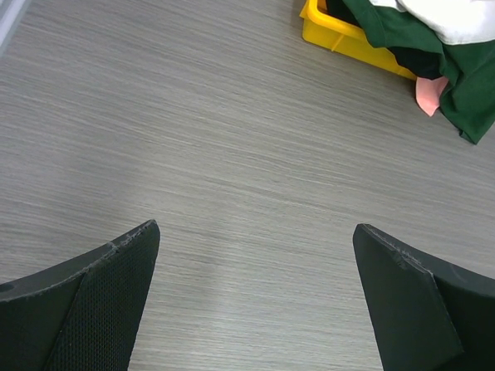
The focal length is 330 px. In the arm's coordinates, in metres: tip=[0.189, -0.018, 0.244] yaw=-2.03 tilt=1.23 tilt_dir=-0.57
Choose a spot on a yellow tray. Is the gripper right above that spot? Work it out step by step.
Yellow tray: at (327, 31)
Spot straight below the gripper: (199, 273)
Gap right in the picture ≈ 0.158 m
Gap up in the picture ≈ 0.341 m
Picture right, in the arm's axes = (cos(yaw), sin(yaw)) = (cos(-2.03), sin(-2.03)) = (-0.443, -0.896)
Picture up, in the arm's axes = (-sin(yaw), cos(yaw)) = (0.896, -0.443)
Move = gap right · picture right + gap up · picture up = 0.158 · (-0.443, -0.896) + 0.341 · (0.896, -0.443) = (0.236, -0.293) m
Target = tip + move = (0.189, -0.018) + (0.236, -0.293) = (0.425, -0.311) m
Distance to move = √(0.236² + (-0.293)²) = 0.376 m
Lined up (within 0.02 m)? 0.376 ≥ 0.02, so no
